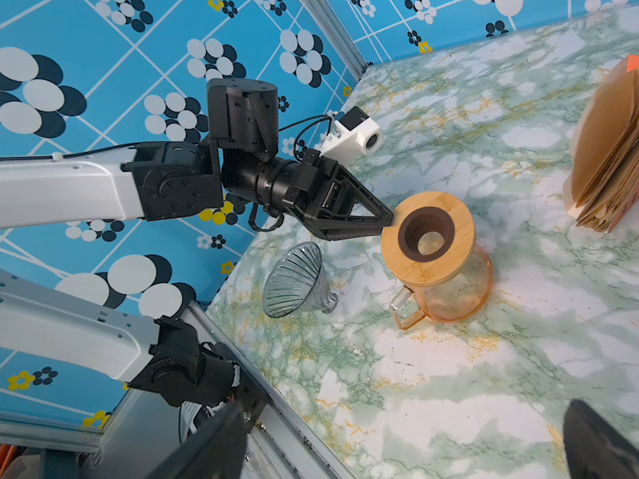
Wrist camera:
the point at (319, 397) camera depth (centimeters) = 46.6
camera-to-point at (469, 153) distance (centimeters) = 48.5
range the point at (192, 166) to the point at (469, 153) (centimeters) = 37.8
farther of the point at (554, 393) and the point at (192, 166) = point at (192, 166)
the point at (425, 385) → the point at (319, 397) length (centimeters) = 15.9
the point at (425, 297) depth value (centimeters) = 41.2
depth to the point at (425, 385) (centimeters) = 36.3
